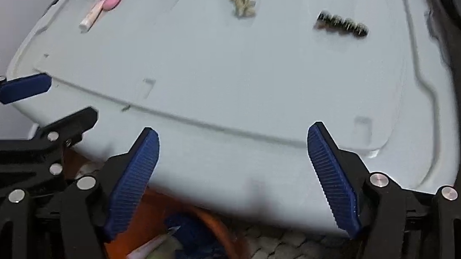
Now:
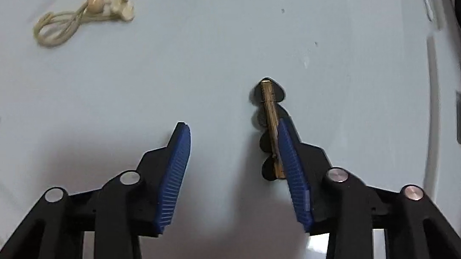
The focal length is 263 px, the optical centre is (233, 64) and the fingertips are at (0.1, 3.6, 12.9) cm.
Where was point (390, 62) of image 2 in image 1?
[376, 7]
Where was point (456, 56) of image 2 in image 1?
out of view
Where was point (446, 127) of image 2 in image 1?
[420, 34]
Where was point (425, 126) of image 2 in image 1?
[406, 37]
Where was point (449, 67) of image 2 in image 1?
[417, 0]
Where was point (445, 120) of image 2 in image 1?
[418, 31]
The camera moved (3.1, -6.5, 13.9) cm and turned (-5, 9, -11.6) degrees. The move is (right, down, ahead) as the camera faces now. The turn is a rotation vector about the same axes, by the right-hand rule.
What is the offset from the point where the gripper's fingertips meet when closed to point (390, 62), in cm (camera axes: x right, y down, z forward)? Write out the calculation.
Same point in image 1: (376, 7)
Lens distortion: too large to triangulate
Depth ~ 17.0 cm
Right of the camera ~ 11.7 cm
Down from the camera ~ -0.2 cm
Offset = (right, down, depth) - fingertips = (11.7, -0.2, 17.0) - (0.1, 3.6, 12.9) = (11.6, -3.8, 4.1) cm
Would the fingertips close on that exact spot? no
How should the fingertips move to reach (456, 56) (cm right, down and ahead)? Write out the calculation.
Same point in image 1: out of view, so can't triangulate
Depth ~ 16.9 cm
Right of the camera ~ 19.7 cm
Down from the camera ~ -0.7 cm
Offset = (right, down, depth) - fingertips = (19.7, -0.7, 16.9) - (0.1, 3.6, 12.9) = (19.6, -4.3, 4.0) cm
Would the fingertips close on that exact spot? no
